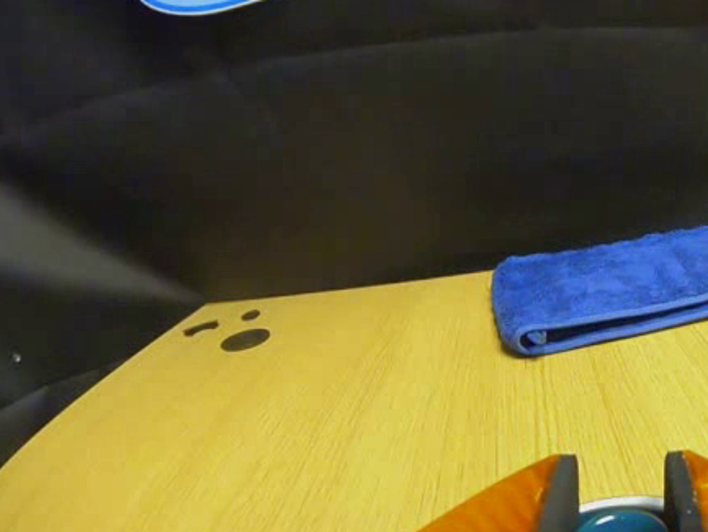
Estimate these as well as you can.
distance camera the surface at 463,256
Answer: 58.3cm.
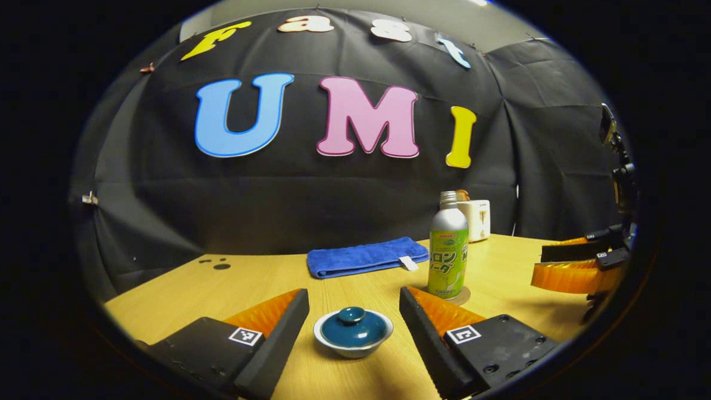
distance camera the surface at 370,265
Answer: 43.9cm.
